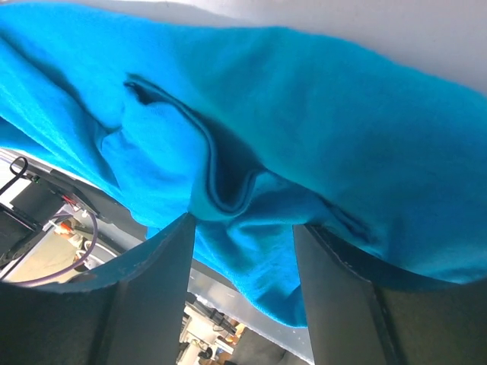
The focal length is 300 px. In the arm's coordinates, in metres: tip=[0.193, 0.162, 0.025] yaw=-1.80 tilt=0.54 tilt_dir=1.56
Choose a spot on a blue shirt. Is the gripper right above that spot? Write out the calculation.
Blue shirt: at (304, 114)
Going straight down, the gripper lands at: (241, 221)
Offset right in the image ≈ 0.018 m
Offset up in the image ≈ 0.075 m
Image right, in the arm's axes = (cos(yaw), sin(yaw)) = (cos(-1.80), sin(-1.80)) = (-0.227, -0.974)
Image up, in the arm's axes = (-sin(yaw), cos(yaw)) = (0.974, -0.227)
Move = offset right · image right + offset up · image up = 0.018 · (-0.227, -0.974) + 0.075 · (0.974, -0.227) = (0.069, -0.035) m
New position = tip + move = (0.193, 0.162) + (0.069, -0.035) = (0.262, 0.127) m
Length of the move = √(0.069² + (-0.035)²) = 0.077 m
Lined up (within 0.02 m)? 0.077 ≥ 0.02, so no
